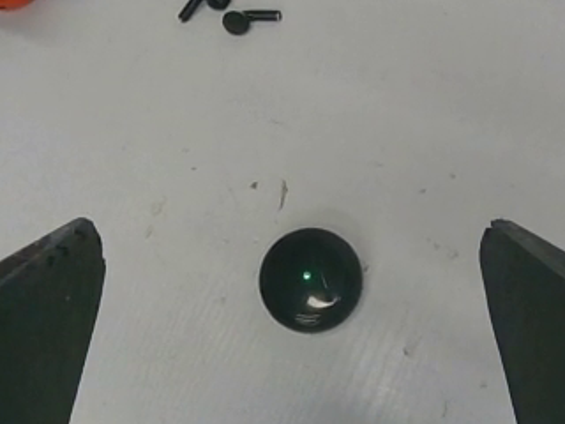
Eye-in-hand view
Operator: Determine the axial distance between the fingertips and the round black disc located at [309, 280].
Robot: about 7.5 cm
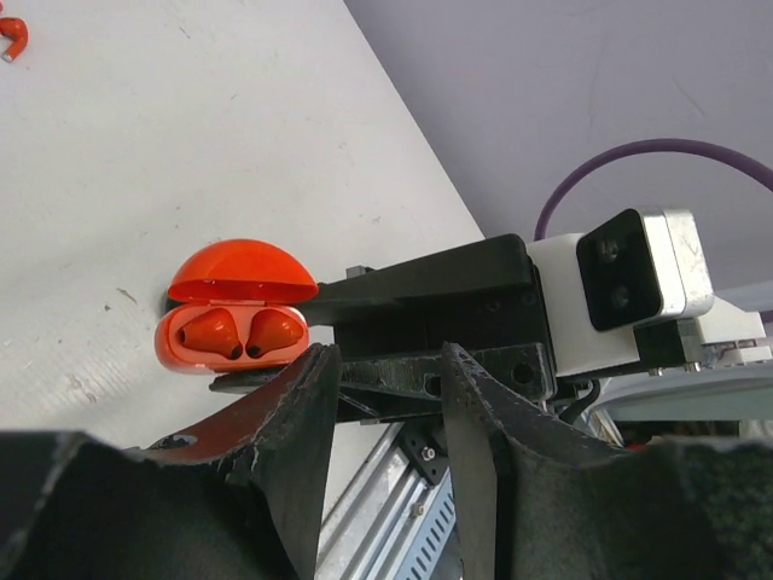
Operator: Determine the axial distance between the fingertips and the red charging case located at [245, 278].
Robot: about 1.1 cm
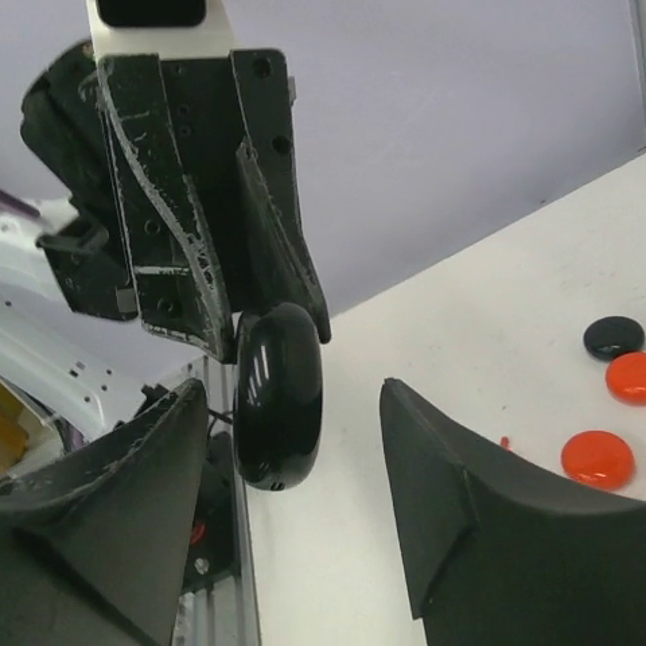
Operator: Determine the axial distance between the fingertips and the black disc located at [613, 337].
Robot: about 20.9 cm
